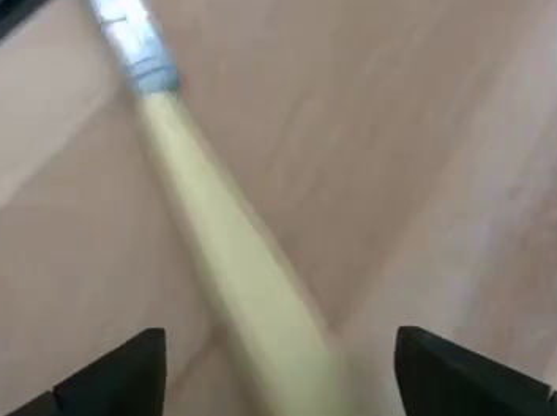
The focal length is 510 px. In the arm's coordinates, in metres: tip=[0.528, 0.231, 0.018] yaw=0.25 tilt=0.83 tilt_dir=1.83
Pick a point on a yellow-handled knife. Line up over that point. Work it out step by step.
Yellow-handled knife: at (292, 360)
Where the gripper would land: (276, 361)
Error right in the picture ≈ 0.003 m
Error up in the picture ≈ 0.000 m
Picture right, in the arm's axes = (cos(yaw), sin(yaw)) = (cos(0.25), sin(0.25)) = (0.969, 0.247)
Picture up, in the arm's axes = (-sin(yaw), cos(yaw)) = (-0.247, 0.969)
Move = error right · picture right + error up · picture up = 0.003 · (0.969, 0.247) + 0.000 · (-0.247, 0.969) = (0.003, 0.001) m
New position = tip + move = (0.528, 0.231) + (0.003, 0.001) = (0.531, 0.232) m
Distance to move = √(0.003² + 0.001²) = 0.003 m
Lined up to begin with (within 0.02 m)? 0.003 < 0.02, so yes
